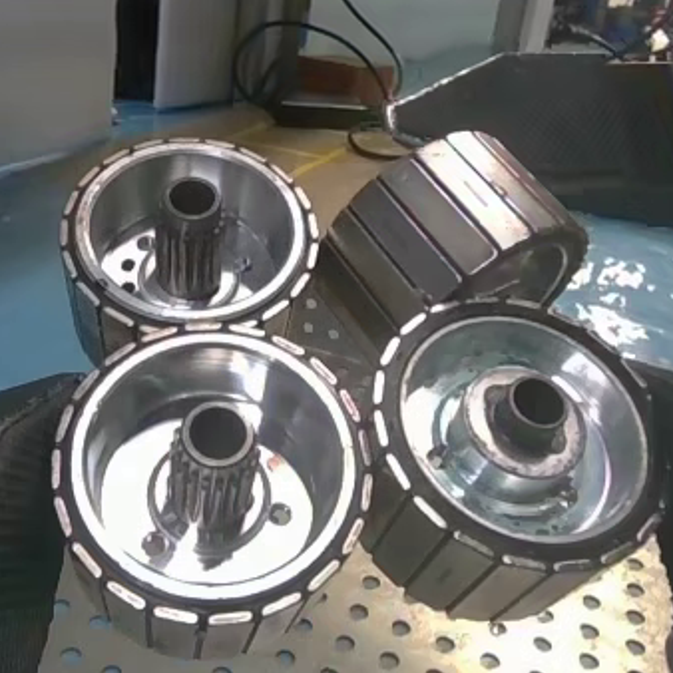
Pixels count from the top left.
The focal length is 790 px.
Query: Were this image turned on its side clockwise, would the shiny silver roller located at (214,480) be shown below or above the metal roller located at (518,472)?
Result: above
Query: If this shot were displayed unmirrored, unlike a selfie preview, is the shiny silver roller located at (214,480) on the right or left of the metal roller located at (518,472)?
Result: left
